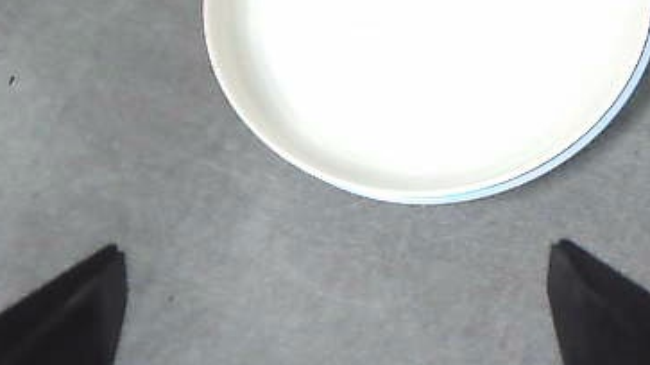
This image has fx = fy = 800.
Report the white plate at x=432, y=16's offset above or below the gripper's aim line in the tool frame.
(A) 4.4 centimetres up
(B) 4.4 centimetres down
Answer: (B)
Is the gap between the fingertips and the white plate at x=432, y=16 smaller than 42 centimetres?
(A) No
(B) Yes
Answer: (B)
